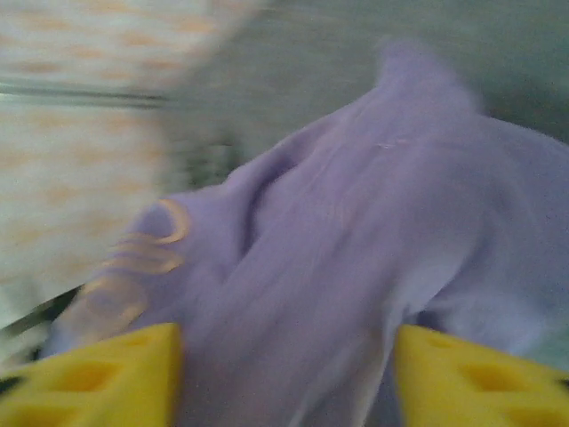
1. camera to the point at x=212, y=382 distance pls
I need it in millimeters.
It's about 96 mm away.
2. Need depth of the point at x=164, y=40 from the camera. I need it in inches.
Estimated at 22.4 in.
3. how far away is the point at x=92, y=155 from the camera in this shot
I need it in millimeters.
Maybe 707 mm.
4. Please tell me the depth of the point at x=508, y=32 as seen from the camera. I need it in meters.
Maybe 0.247 m.
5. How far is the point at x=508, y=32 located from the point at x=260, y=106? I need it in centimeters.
Close to 30.3 cm.
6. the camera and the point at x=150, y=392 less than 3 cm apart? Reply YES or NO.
NO
